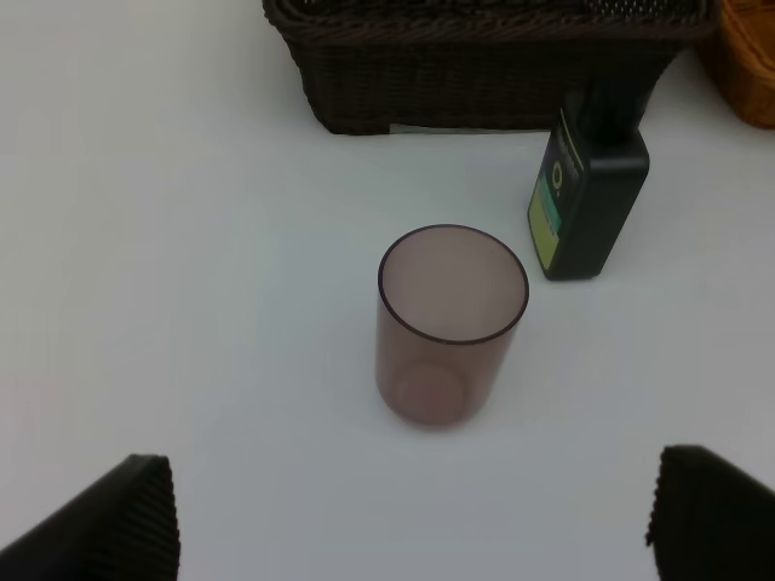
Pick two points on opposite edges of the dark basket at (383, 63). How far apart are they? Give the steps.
Actual size ≈ 24.7 cm
Edge pixels: (299, 67), (665, 67)
Apparent size = 665 - 299 = 366 px
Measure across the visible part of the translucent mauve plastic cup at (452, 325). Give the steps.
Actual size ≈ 6.5 cm
Edge pixels: (378, 324), (515, 326)
Apparent size = √((515 - 378)² + (326 - 324)²) = 137 px
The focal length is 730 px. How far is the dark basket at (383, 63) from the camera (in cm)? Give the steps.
Depth = focal length × actual size / apparent size = 730 × 24.7 / 366 = 49.3 cm
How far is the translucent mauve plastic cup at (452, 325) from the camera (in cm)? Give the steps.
Depth = focal length × actual size / apparent size = 730 × 6.5 / 137 = 34.6 cm
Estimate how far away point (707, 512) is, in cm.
10.4
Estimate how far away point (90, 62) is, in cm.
59.5
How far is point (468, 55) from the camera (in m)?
0.488
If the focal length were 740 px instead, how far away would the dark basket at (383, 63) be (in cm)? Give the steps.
Depth = focal length × actual size / apparent size = 740 × 24.7 / 366 = 49.9 cm
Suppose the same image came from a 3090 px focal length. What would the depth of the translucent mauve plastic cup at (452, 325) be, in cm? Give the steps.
Depth = focal length × actual size / apparent size = 3090 × 6.5 / 137 = 146.6 cm
